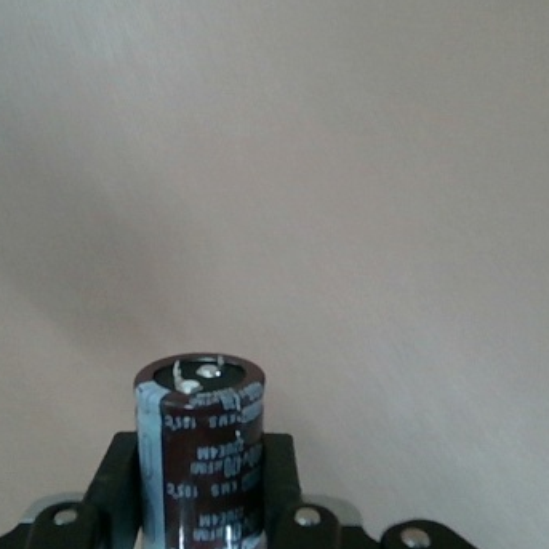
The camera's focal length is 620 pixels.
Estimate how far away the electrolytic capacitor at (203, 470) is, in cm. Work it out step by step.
True size ≈ 2.7 cm
Edge pixels: (140, 470), (261, 470)
Size in the image = 261 - 140 = 121 px
Distance = focal length × true size / size in the image = 620 × 2.7 / 121 = 13.8 cm
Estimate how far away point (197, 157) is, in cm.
23.6
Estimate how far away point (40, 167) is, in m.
0.234
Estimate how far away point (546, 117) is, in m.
0.240
